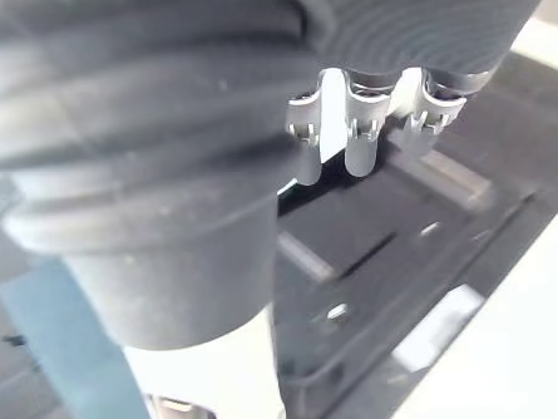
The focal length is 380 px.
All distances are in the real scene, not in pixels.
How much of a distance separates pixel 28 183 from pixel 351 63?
5.3 cm

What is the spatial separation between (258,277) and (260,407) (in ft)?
0.112

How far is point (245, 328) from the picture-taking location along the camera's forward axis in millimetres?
60

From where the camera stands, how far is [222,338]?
0.188ft

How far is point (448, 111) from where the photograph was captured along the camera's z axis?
0.131 metres

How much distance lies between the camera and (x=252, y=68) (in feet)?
0.148

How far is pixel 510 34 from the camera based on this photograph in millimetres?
63

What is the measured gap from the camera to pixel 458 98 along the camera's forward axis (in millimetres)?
122

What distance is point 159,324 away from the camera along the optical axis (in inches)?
2.07

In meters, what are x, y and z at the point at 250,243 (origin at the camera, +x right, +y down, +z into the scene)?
(-0.004, 0.005, 0.053)

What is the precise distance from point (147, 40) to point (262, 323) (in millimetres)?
46

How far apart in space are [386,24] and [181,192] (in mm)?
42

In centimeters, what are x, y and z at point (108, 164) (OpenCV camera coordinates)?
(-1.9, -0.5, 4.3)

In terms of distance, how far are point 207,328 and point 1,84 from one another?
0.123 feet

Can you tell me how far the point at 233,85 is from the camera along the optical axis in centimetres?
4.4

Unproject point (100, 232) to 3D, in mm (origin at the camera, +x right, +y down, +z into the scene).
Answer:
(-20, 3, 45)

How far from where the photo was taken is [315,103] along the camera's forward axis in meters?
0.157

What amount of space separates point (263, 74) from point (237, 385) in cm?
5.2

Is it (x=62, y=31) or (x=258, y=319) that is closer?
(x=62, y=31)
